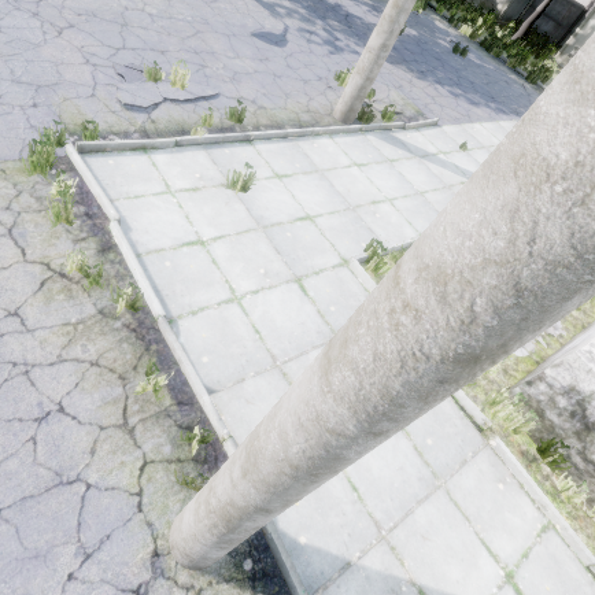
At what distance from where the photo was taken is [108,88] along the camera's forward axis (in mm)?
7144

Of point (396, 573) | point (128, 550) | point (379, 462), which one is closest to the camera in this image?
point (128, 550)

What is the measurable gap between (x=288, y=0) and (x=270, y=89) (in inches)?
245

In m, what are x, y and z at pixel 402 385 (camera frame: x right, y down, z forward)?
(0.30, 0.25, 1.32)

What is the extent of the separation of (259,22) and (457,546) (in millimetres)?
12161

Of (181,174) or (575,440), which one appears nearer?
(575,440)

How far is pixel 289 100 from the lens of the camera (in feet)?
30.3

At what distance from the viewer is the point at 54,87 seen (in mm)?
6635

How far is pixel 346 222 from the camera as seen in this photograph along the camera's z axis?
24.3 ft

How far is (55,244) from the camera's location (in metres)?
5.01

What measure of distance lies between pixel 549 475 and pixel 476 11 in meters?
23.0

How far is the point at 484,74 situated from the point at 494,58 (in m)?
2.86

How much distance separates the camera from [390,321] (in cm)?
125

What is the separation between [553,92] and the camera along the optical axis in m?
0.86

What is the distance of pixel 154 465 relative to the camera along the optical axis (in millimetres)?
4115

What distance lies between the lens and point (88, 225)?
535 centimetres

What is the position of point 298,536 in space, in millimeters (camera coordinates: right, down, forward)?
(-11, 2195, 4271)

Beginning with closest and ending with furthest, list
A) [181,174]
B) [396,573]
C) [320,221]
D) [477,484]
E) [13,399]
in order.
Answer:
[13,399] < [396,573] < [477,484] < [181,174] < [320,221]

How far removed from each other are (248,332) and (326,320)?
3.80 feet

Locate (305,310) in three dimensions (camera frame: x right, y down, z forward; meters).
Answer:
(0.08, 0.15, 5.91)

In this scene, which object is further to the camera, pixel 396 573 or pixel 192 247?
pixel 192 247

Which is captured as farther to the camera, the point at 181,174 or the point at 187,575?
the point at 181,174

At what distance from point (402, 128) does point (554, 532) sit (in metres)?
8.42
